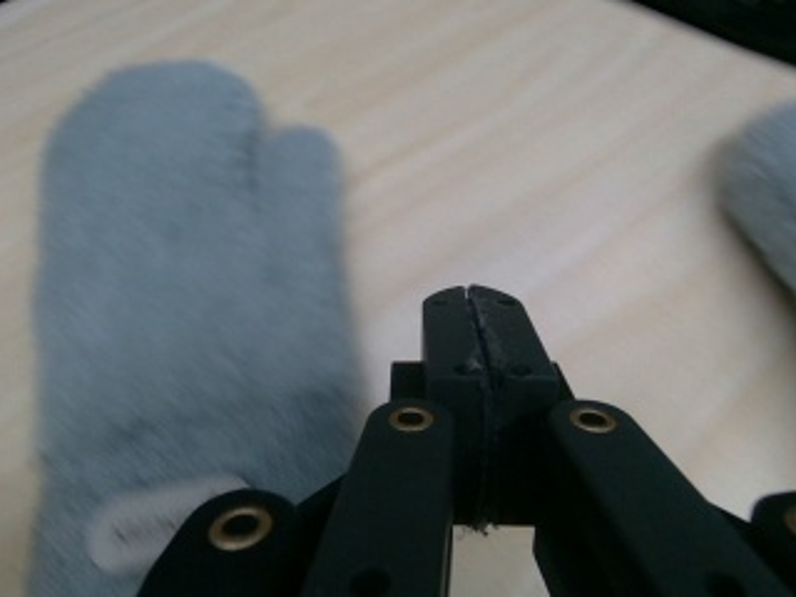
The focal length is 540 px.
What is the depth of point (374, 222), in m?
0.20
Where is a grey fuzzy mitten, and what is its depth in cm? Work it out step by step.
Pixel: (197, 366)
Opposite edges: (35, 327), (348, 335)
Apparent size = √((348 − 35)² + (335 − 327)²) = 313 px
True size ≈ 11.1 cm
Distance from the camera = focal length × true size ÷ apparent size = 540 × 11.1 ÷ 313 = 19.2 cm
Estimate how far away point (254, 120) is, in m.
0.23
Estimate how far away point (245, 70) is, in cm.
24.9
